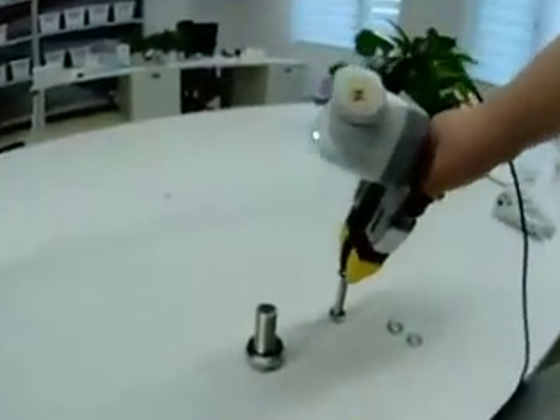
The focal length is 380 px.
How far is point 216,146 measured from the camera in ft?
3.043

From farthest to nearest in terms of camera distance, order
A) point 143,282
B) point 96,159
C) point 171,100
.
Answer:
point 171,100
point 96,159
point 143,282

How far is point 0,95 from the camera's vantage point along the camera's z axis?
385.6 cm

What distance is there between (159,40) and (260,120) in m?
2.546

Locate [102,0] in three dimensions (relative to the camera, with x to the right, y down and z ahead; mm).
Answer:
(-2360, -2965, 4175)

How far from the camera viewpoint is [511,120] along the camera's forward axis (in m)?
0.232

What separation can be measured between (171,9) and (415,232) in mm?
5316

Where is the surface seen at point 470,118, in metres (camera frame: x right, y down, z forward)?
(0.144, -0.074, 0.256)

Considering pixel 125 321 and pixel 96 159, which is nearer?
pixel 125 321

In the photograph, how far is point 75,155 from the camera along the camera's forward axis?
0.865m

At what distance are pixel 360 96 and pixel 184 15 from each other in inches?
216.55

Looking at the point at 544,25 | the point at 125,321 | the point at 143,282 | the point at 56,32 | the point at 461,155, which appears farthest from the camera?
the point at 56,32

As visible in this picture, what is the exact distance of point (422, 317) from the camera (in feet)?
1.366

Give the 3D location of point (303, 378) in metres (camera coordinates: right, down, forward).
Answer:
(0.023, 0.158, 0.331)

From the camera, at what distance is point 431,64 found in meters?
0.908

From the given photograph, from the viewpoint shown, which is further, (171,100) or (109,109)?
(109,109)

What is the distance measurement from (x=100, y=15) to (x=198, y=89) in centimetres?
219.1

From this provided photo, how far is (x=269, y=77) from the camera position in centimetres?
341.9

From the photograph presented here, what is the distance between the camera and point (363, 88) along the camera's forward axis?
9.44 inches

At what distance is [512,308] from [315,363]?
30.5cm

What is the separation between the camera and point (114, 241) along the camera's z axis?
52.0cm

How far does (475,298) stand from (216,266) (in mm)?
356

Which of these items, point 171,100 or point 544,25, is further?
point 171,100
